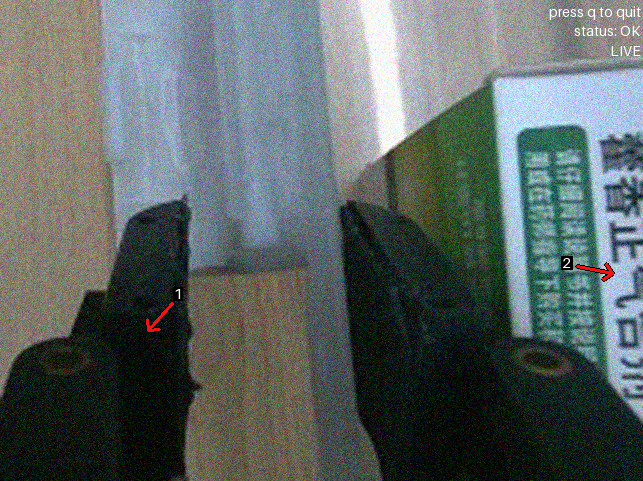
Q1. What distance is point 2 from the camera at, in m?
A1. That's 0.088 m.

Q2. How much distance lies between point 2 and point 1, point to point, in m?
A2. About 0.058 m, straight-line.

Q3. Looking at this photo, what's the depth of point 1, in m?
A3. The depth is 0.071 m.

